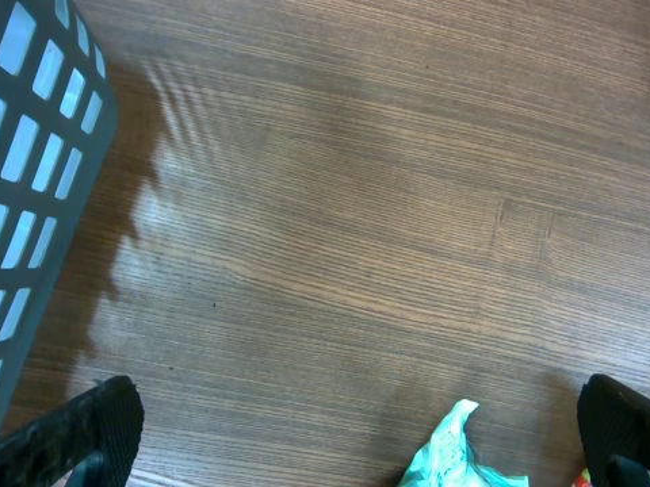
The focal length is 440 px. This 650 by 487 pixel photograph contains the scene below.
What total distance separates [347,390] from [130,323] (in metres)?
0.14

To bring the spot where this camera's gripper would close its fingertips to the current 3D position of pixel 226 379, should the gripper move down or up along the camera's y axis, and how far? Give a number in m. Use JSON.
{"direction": "down", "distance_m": 0.049}

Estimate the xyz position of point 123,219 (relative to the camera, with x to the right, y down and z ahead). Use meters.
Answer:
(-0.123, -0.015, 0.281)

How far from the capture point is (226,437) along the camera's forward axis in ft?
0.89

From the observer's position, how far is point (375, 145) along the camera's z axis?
11.46 inches

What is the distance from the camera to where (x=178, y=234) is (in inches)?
11.08

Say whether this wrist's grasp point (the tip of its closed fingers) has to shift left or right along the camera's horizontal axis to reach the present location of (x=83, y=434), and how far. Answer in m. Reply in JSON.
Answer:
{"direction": "left", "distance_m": 0.050}

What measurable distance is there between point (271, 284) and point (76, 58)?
153 mm

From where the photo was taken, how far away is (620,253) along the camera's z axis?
0.29 m

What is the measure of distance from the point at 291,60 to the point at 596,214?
23.5 cm

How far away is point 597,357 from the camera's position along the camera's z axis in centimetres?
28.1

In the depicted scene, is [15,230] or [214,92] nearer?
[15,230]

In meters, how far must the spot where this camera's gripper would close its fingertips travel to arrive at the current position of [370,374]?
0.19

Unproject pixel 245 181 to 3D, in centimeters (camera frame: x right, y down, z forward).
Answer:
(-5.0, -3.9, 28.6)

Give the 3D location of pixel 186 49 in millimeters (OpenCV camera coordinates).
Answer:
(-89, -126, 294)

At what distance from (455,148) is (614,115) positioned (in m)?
0.12

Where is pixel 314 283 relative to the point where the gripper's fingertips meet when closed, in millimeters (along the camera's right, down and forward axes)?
(-13, -9, 186)

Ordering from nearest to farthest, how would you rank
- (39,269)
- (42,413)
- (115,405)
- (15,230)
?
(115,405) → (15,230) → (39,269) → (42,413)

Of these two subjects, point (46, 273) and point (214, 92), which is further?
point (214, 92)

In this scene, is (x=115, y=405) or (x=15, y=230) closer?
(x=115, y=405)

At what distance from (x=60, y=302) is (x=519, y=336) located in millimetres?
288

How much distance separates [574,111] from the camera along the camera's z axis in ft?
0.98

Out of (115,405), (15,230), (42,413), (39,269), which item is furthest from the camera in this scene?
(42,413)

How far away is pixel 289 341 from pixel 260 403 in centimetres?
4.1

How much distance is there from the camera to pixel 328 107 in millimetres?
293

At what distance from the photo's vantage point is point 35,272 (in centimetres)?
23.1

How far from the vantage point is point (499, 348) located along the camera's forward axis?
0.919 ft
